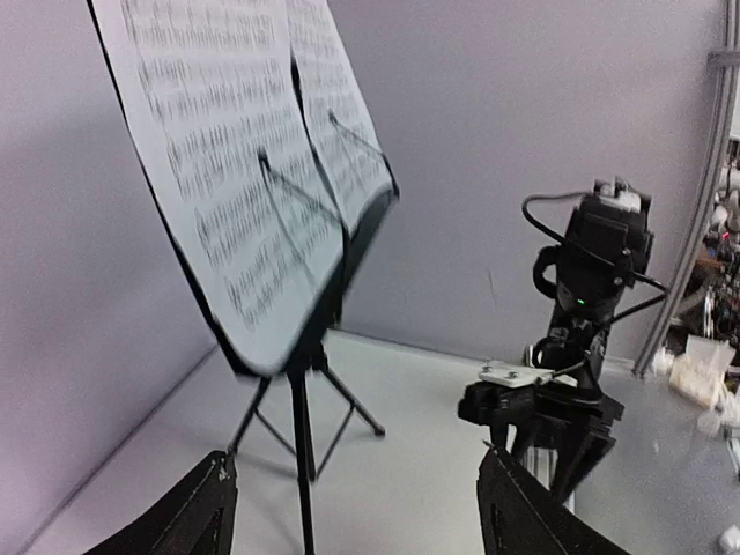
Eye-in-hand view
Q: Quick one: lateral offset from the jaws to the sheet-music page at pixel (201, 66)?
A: Close to 9.7 cm to the left.
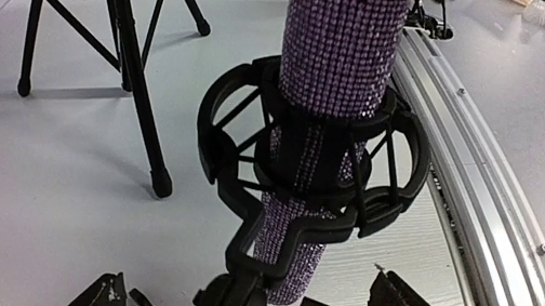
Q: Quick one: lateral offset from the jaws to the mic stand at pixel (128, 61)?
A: Close to 10.3 cm to the left.
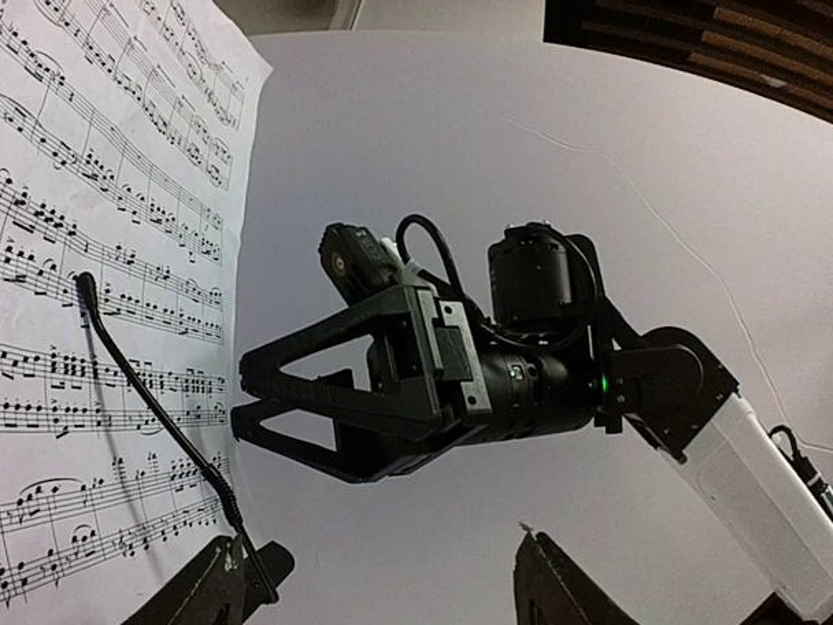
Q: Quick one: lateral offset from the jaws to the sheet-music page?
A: Close to 10.1 cm to the left.
